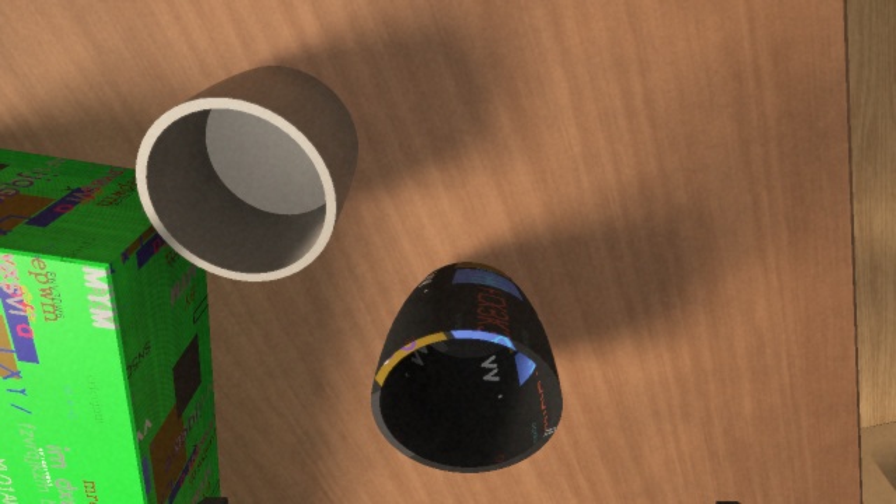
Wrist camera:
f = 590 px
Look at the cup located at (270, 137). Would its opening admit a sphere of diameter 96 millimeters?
No.
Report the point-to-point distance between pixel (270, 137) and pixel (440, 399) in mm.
109
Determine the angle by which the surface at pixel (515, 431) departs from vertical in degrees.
2
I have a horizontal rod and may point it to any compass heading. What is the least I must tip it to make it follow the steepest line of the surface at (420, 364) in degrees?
77
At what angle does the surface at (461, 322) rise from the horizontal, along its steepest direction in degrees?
90
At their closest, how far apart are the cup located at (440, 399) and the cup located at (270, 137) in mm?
35
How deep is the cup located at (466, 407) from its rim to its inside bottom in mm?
48
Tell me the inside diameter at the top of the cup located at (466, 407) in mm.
53
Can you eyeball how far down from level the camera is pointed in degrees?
60
